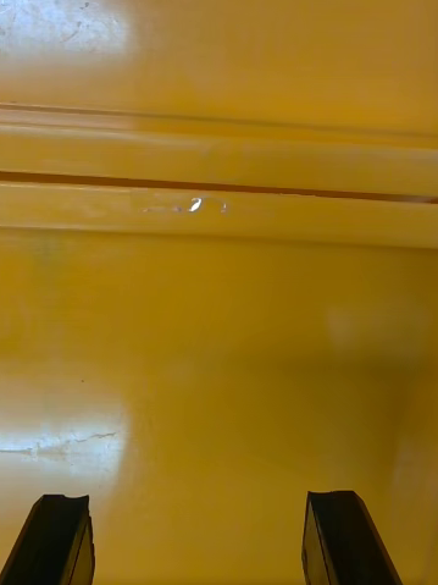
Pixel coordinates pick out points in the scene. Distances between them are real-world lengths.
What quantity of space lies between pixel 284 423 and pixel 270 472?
0.107 ft

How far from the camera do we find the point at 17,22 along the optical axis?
19.0 cm

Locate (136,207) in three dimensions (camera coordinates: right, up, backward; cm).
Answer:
(-2.7, 2.7, -15.3)

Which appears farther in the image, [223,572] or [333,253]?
[223,572]

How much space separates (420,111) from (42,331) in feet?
0.67

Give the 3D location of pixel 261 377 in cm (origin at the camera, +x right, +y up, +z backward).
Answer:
(2.2, -4.4, -25.0)

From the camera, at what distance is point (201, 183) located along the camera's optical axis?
15.3 centimetres

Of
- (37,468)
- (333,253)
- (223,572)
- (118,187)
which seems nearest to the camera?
(118,187)

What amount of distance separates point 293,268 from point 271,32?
0.338ft

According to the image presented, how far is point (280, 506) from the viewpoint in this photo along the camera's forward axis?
11.01 inches

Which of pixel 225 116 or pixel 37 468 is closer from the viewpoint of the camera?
pixel 225 116

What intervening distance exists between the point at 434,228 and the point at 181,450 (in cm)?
17.5

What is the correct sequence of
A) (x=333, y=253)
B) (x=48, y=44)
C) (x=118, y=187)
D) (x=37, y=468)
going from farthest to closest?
(x=37, y=468), (x=333, y=253), (x=48, y=44), (x=118, y=187)

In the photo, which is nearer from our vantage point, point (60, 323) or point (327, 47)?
point (327, 47)

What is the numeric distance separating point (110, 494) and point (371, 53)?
259 mm

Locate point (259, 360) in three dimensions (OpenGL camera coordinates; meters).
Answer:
(0.020, -0.035, -0.247)

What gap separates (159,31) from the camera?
0.635 ft

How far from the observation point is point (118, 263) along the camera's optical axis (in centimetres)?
22.6

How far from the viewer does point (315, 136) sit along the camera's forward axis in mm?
208

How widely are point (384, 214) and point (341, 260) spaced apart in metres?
0.07

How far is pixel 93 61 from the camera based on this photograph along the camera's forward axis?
0.643ft

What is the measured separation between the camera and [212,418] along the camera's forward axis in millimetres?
257

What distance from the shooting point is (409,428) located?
26.6 cm
